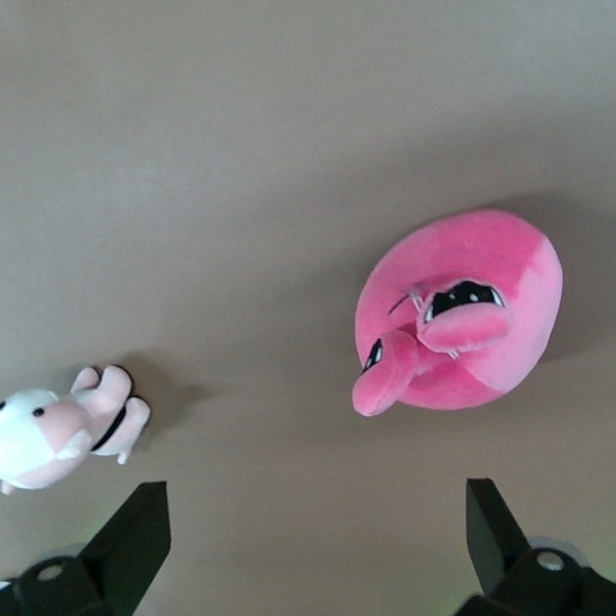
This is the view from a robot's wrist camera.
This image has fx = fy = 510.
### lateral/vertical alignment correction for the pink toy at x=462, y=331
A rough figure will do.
Right 0.08 m and up 0.03 m.

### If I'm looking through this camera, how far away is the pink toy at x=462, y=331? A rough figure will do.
Around 0.31 m.

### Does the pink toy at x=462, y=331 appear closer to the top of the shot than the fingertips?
Yes.

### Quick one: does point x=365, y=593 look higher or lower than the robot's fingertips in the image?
Lower.

